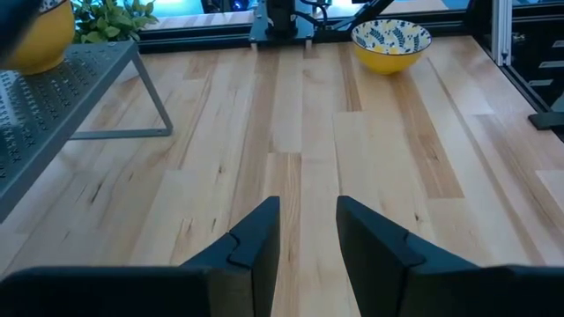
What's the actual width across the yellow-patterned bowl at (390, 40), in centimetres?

approximately 11.2 centimeters

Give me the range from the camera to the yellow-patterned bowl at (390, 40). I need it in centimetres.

approximately 49.0 centimeters

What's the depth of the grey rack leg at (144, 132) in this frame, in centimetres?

approximately 42.1 centimeters

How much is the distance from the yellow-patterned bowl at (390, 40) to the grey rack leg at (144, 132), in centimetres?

approximately 43.1 centimeters

